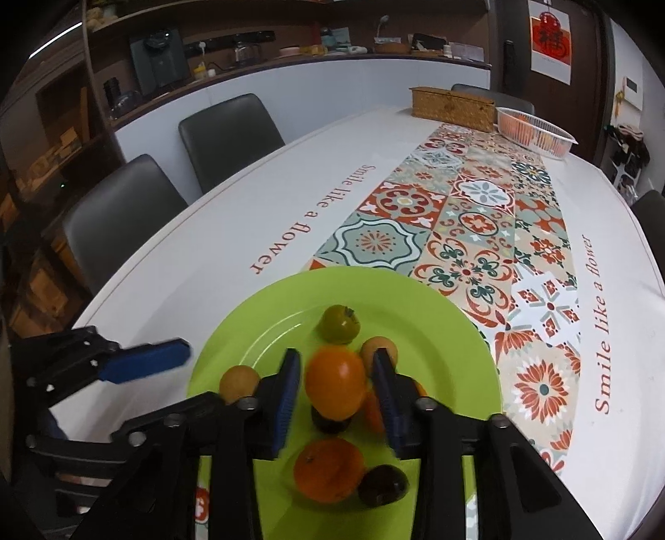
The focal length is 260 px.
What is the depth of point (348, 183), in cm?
36.1
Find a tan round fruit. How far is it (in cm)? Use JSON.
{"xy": [239, 383], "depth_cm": 15.0}
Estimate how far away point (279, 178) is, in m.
0.404
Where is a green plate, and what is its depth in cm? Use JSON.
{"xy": [444, 353], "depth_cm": 16.4}
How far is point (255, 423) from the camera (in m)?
0.072
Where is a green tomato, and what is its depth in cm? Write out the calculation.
Position in the image: (338, 327)
Endpoints: (321, 316), (357, 334)
Size in the image = √((357 − 321)² + (334 − 316)²) = 40 px
True size ≈ 2.8 cm
Distance = focal length × true size ÷ size in the image = 260 × 2.8 ÷ 40 = 18.2 cm
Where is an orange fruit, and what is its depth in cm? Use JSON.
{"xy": [328, 469], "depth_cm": 10.5}
